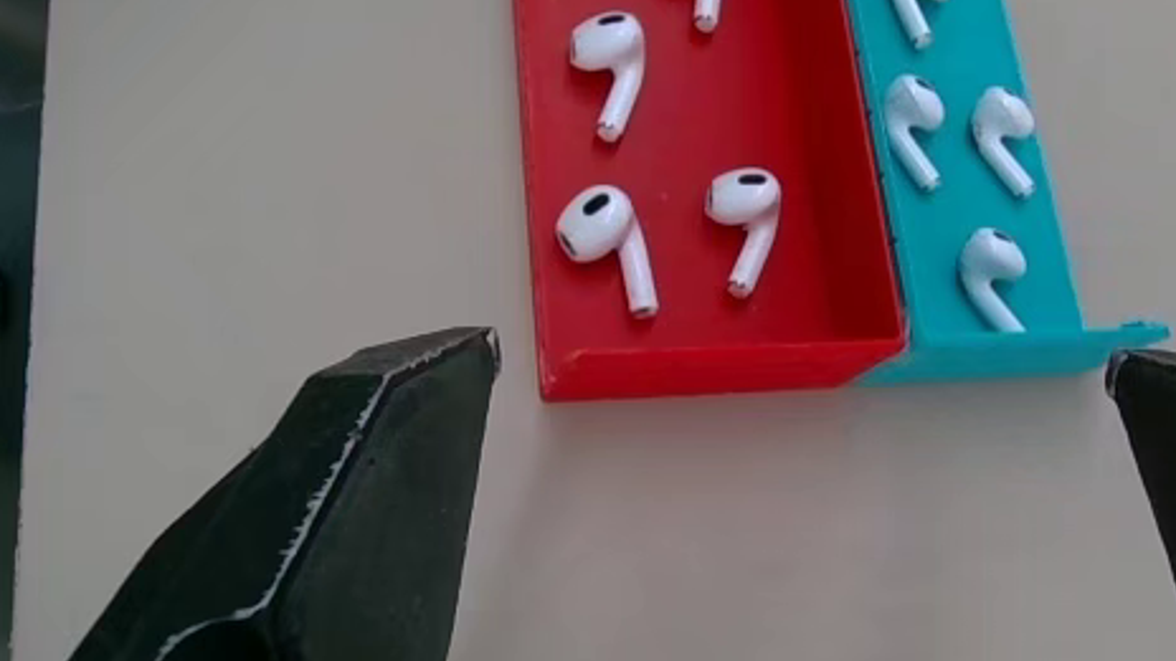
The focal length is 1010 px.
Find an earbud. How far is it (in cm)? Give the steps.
Position in the image: (596, 224)
Edge pixels: (572, 200), (653, 280)
Span in the image = sqrt((653 - 572)**2 + (280 - 200)**2) = 114 px
Actual span ~ 2.5 cm
Distance = focal length * actual span / span in the image = 1010 * 2.5 / 114 = 22.1 cm
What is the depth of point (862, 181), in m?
0.234
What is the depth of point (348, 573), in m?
0.066
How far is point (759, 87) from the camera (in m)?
0.262
